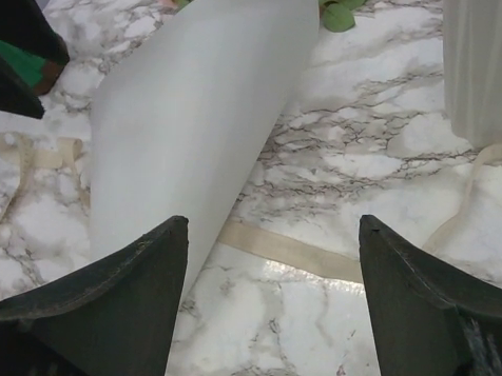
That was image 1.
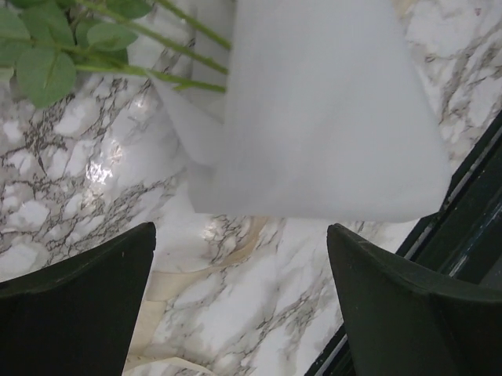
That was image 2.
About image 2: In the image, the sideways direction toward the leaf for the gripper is left.
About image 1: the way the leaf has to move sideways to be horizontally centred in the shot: left.
